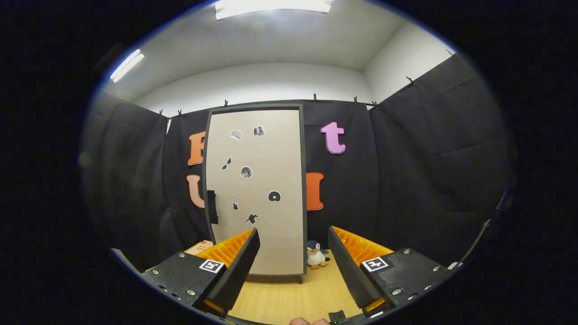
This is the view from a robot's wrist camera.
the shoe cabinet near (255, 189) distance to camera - 44.1 cm
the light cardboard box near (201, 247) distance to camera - 63.7 cm
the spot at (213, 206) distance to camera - 42.6 cm
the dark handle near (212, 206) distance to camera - 42.5 cm
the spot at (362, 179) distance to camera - 103.9 cm
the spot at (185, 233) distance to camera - 89.2 cm
